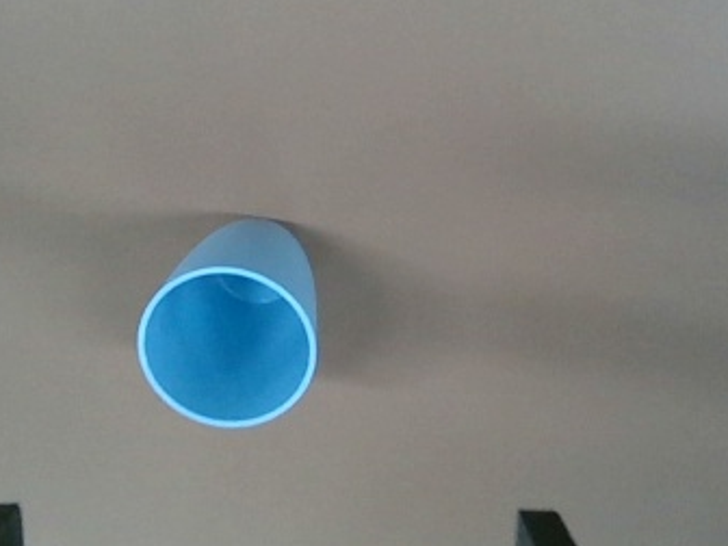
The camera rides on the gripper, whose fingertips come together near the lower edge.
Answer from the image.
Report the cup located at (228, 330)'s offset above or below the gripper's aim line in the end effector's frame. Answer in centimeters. down 2.9 cm
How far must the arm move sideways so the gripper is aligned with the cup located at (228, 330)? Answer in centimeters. left 4.2 cm
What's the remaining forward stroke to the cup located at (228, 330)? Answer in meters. 0.282 m
